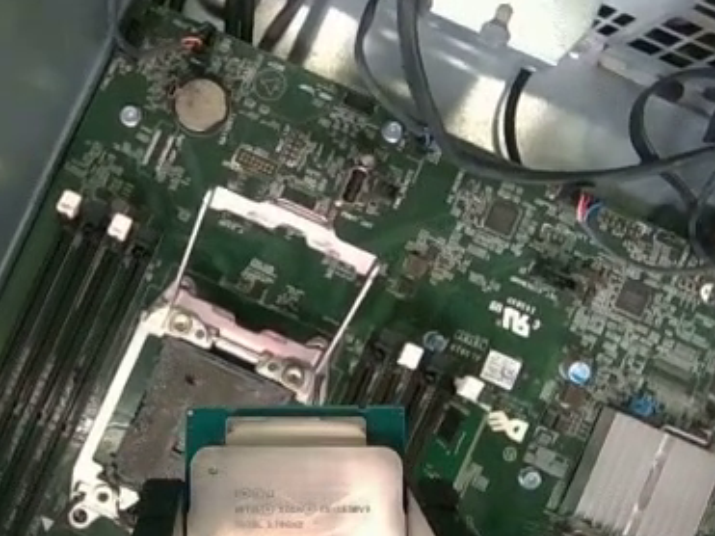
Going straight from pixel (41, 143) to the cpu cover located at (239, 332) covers 10cm.
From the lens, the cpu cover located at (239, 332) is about 28cm away.
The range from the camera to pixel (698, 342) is 31cm.
